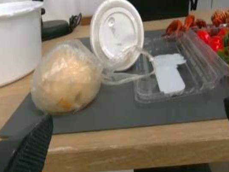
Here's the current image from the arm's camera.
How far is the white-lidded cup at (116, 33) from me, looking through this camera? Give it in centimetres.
34 centimetres

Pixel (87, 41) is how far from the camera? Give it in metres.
0.56 metres

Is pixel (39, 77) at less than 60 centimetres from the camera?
yes

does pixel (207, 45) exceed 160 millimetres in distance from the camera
yes

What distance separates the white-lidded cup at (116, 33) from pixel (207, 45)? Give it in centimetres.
14 centimetres

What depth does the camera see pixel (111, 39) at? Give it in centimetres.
34 centimetres

